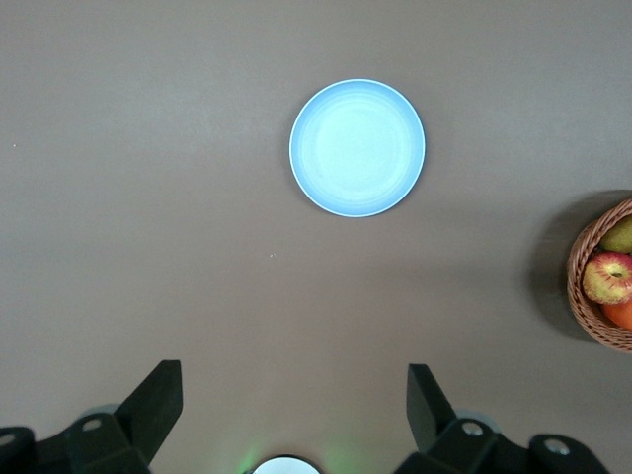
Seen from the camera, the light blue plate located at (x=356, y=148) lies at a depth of 583 millimetres.
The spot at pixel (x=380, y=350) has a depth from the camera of 659 millimetres.
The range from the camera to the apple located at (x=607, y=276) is 521 millimetres.
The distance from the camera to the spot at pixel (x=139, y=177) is 618 millimetres.
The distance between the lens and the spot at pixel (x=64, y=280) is 666 millimetres.
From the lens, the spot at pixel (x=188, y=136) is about 599 millimetres away.
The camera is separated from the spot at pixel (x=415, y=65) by 558 millimetres.
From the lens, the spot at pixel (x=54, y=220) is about 643 millimetres away.
